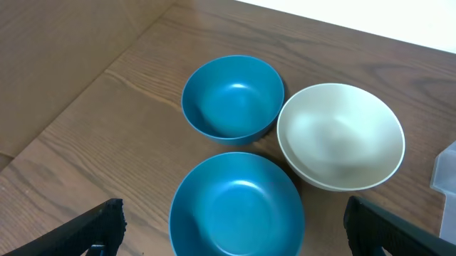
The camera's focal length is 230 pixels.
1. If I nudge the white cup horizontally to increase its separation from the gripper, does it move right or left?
right
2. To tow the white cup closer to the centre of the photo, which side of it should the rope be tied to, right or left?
left
